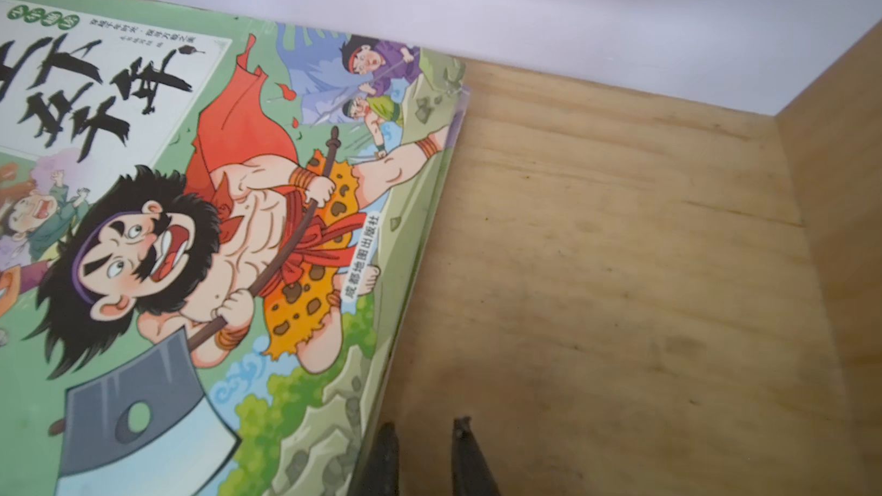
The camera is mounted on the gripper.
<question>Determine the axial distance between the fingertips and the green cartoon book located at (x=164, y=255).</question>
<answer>approximately 3.5 centimetres</answer>
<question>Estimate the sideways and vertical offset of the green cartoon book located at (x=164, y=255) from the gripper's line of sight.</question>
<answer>8.0 centimetres left, 3.3 centimetres up</answer>
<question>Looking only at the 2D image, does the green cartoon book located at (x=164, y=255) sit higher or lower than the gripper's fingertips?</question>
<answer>higher</answer>
